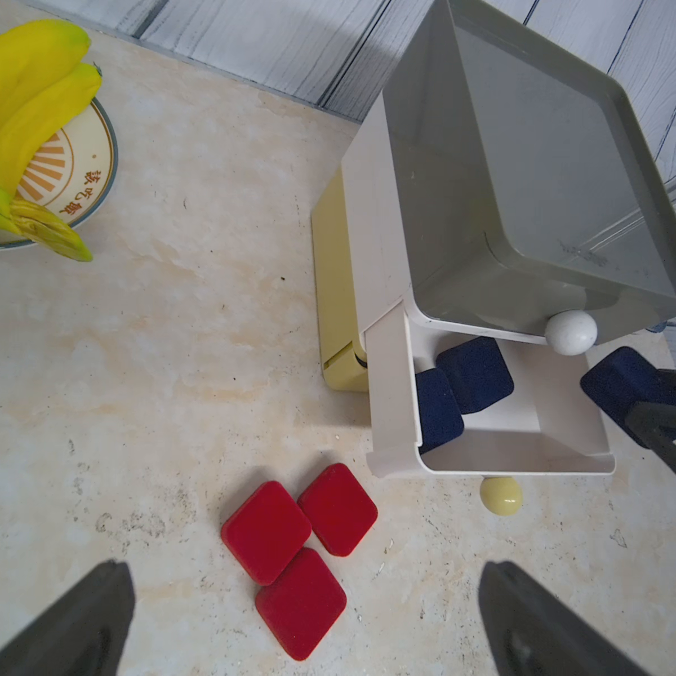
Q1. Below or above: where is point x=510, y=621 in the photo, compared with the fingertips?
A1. below

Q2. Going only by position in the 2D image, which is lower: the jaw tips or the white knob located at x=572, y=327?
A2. the jaw tips

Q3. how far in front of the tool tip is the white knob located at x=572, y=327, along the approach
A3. 16.2 centimeters

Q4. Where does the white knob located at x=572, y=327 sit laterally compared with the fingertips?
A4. 17.8 centimeters right

